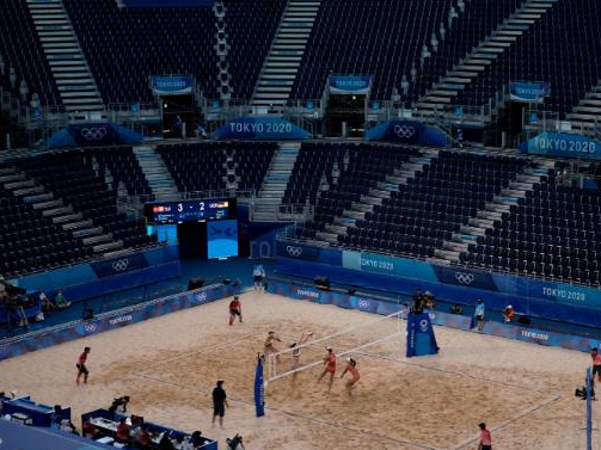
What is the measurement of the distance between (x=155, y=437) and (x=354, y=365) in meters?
7.32

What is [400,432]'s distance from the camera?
33226 mm

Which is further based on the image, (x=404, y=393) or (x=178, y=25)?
(x=178, y=25)

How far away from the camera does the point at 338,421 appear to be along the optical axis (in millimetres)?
34207

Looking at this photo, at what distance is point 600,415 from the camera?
34093 mm

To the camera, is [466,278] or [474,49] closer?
[466,278]

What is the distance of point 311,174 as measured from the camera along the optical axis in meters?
57.3

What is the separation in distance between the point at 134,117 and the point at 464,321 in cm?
2376

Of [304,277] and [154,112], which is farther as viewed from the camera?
[154,112]

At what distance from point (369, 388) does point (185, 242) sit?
66.5 ft

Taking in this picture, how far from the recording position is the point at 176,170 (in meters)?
57.4

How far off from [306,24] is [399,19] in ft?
17.1

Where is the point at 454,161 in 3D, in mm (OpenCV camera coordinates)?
(6993, -2876, 55228)

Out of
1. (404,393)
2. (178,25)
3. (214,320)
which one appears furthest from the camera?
(178,25)

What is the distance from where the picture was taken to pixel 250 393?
3684 cm

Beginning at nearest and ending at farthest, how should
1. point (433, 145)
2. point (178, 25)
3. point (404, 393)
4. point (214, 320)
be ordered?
point (404, 393) → point (214, 320) → point (433, 145) → point (178, 25)

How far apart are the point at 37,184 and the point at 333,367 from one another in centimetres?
2176

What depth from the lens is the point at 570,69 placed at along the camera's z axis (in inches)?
2289

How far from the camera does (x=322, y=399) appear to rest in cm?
3618

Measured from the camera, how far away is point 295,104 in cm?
6159

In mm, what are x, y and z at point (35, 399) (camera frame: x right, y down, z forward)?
(-7812, 5153, 36641)

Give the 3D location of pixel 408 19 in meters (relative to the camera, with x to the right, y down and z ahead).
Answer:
(5.83, -11.13, 66.10)

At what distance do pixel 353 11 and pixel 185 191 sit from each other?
17674mm
